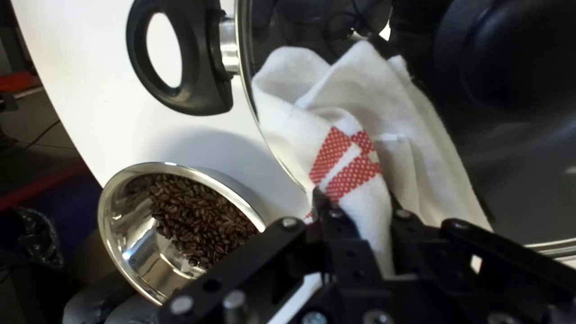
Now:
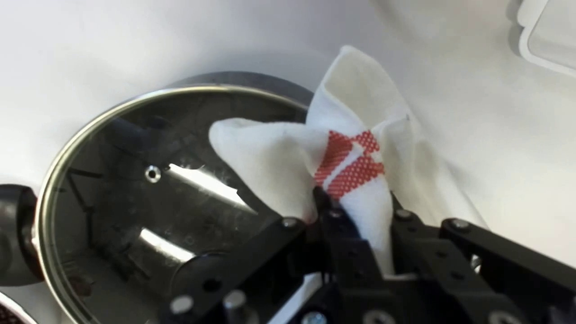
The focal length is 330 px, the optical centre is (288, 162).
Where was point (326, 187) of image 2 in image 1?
moved
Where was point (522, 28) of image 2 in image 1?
out of view
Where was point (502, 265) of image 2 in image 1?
on the gripper
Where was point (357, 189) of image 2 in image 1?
moved
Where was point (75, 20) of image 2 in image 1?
out of view
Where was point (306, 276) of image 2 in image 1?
moved
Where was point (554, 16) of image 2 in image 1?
out of view
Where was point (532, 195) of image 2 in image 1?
out of view
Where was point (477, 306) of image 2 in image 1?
on the gripper
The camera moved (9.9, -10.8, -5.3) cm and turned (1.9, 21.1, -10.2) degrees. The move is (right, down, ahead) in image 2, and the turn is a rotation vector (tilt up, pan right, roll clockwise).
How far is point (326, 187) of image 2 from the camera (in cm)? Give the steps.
In image 1: it moved, so can't triangulate
Depth ≈ 14.2 cm
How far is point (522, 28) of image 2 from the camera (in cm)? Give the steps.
In image 1: out of view, so can't triangulate
Depth ≈ 27.5 cm
